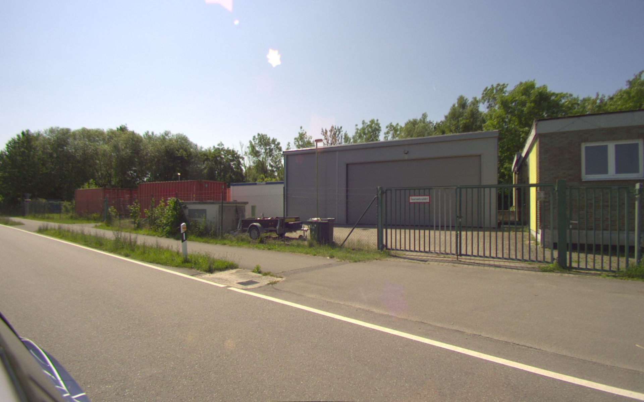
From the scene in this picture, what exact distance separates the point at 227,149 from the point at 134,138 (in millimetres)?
17467

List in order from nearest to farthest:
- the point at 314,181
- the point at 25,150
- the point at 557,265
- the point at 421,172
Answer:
the point at 557,265 → the point at 421,172 → the point at 314,181 → the point at 25,150

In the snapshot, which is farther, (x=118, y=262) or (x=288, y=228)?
(x=288, y=228)

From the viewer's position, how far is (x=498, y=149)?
51.2 feet

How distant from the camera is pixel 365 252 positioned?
9.54m

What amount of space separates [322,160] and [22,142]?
5656 cm

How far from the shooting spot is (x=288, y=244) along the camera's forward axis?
1219 cm

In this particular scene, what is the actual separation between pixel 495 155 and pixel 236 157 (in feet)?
169

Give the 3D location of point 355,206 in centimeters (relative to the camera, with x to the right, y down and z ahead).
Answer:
(220, 35, 1903)

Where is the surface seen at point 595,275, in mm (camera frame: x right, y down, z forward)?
(5475, 1455, 6584)

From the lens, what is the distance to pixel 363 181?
61.8 ft

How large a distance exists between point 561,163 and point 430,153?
7.12 metres

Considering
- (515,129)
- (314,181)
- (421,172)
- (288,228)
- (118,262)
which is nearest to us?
(118,262)

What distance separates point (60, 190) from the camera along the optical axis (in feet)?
198

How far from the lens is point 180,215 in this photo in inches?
626

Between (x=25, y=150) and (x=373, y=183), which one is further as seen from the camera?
(x=25, y=150)

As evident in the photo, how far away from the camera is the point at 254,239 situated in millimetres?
13254

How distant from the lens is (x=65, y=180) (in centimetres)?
5644

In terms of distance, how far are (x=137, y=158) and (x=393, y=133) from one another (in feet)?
157

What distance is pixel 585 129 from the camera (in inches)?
390

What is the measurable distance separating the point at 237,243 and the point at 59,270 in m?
5.64

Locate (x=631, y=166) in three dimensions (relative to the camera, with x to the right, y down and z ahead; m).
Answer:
(10.49, -1.08, 11.17)

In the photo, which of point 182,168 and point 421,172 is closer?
point 421,172
